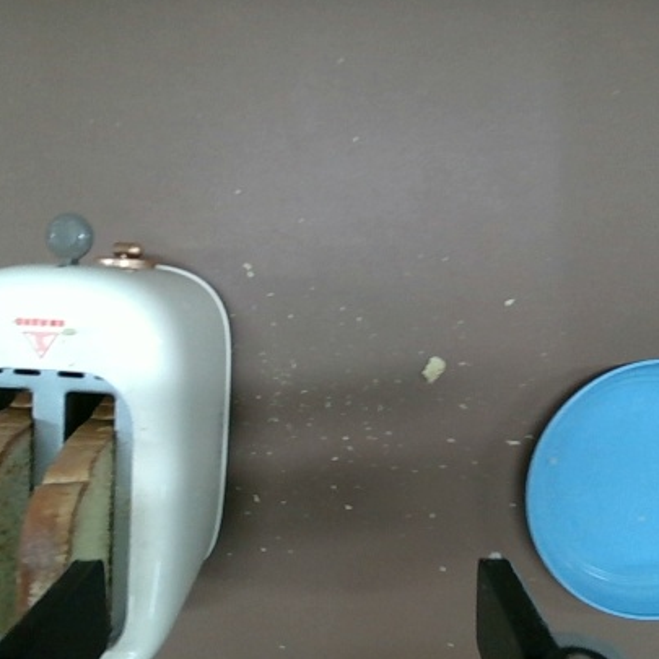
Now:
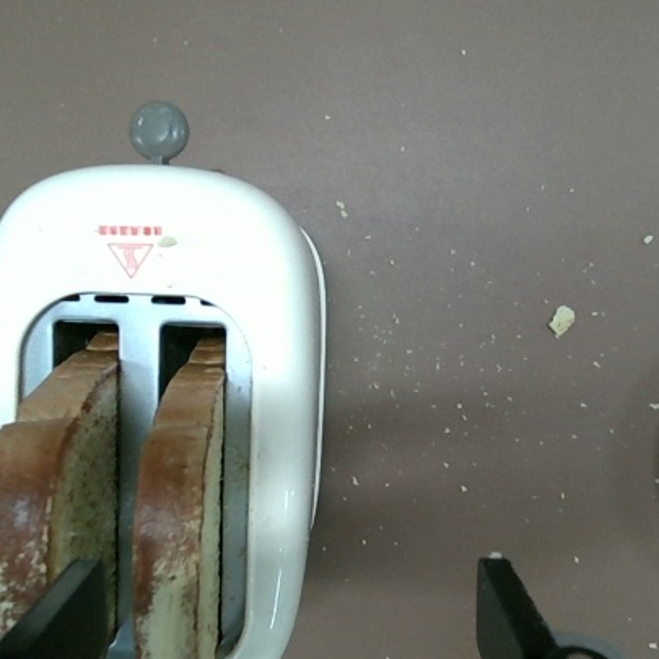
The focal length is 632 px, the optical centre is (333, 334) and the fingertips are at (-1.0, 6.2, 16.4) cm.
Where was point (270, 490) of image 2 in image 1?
[147, 521]
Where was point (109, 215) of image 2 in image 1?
[24, 310]
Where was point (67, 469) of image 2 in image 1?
out of view
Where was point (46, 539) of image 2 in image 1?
out of view
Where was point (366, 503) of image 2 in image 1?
[266, 517]
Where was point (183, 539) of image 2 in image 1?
[52, 568]
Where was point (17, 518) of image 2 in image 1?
out of view
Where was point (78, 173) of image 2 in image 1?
[2, 273]
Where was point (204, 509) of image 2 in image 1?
[76, 543]
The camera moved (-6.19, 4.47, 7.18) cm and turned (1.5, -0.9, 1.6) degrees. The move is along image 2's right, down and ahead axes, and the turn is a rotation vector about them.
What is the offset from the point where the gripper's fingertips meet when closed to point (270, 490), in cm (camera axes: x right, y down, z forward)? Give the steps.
Match in image 1: (147, 521)
Lens distortion: small
Without the rotation = (147, 521) rotated by (-1.5, 0.9, -1.6) degrees = (162, 543)
Parallax in x = 162 - 270 = -108 px
Pixels from centre = 162 - 333 = -171 px
Depth = (focal length × move right - pixels from centre × move ahead) / parallax = (632 × (-6.19) - (-171) × 7.18) / (-108) = (-3912.08 - (-1227.78)) / (-108) = -2684.3 / (-108) = 24.9 cm
Right of the camera = (x - centre x) × depth / focal length = (270 - 333) × 24.9 / 632 = -2.5 cm
Down from the camera = (y - centre y) × depth / focal length = (490 - 334) × 24.9 / 632 = 6.1 cm
Offset = (right, down, depth) - fingertips = (-2.5, 6.1, 24.9) - (-1.0, 6.2, 16.4) = (-1.5, -0.1, 8.5) cm
Between the fingers? no
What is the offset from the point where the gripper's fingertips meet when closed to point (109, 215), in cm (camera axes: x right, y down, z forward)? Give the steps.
Match in image 1: (24, 310)
Lens distortion: small
Without the rotation = (24, 310) rotated by (-1.5, 0.9, -1.6) degrees = (36, 335)
Parallax in y = 335 - 215 = 120 px
Pixels from centre = 335 - 334 = 1 px
Depth = (focal length × move down - pixels from centre × move ahead) / parallax = (632 × 4.47 - 1 × 7.18) / 120 = (2825.04 - 7.18) / 120 = 2817.86 / 120 = 23.5 cm
Right of the camera = (x - centre x) × depth / focal length = (109 - 333) × 23.5 / 632 = -8.3 cm
Down from the camera = (y - centre y) × depth / focal length = (215 - 334) × 23.5 / 632 = -4.4 cm
Offset = (right, down, depth) - fingertips = (-8.3, -4.4, 23.5) - (-1.0, 6.2, 16.4) = (-7.3, -10.6, 7.1) cm
Between the fingers? no
